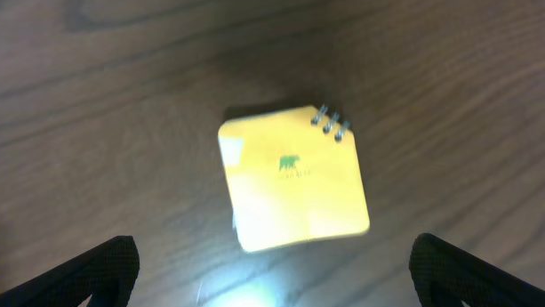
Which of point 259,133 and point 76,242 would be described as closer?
point 259,133

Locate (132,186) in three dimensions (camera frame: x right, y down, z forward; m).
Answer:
(-0.094, 0.022, 0.193)

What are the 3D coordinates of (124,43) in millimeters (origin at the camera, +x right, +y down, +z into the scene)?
(-97, -72, 186)

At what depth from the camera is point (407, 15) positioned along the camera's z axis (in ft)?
0.597

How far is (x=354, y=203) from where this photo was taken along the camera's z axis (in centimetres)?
17.5

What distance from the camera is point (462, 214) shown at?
0.621 feet

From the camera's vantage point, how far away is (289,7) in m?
0.183

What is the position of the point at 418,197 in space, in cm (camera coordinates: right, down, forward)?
(9.6, 2.9, 18.9)

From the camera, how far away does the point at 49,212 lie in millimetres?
195

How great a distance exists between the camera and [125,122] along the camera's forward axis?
190mm

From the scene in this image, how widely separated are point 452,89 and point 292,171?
11.7 cm

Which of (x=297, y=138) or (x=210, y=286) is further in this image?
(x=210, y=286)

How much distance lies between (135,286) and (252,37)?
0.186 meters

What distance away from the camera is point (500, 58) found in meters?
0.182

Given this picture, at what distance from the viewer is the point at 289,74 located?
186mm

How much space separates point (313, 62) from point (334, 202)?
8.9cm

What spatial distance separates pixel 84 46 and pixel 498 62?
0.880ft

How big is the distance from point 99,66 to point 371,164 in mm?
190

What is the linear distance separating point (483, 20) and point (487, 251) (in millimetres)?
150

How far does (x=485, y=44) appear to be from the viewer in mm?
182
